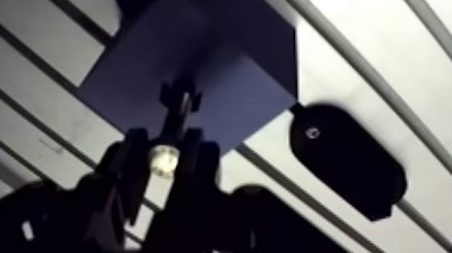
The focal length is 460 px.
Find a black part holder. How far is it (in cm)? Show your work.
Position in the image: (346, 157)
Edges: (322, 182), (369, 132)
Size in the image = sqrt((369 - 322)^2 + (182 - 132)^2) = 69 px
Real size: about 4.4 cm
Distance = focal length * real size / size in the image = 460 * 4.4 / 69 = 29.3 cm
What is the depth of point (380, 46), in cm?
25.7
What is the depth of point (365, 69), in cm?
27.5
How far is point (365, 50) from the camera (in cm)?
25.9
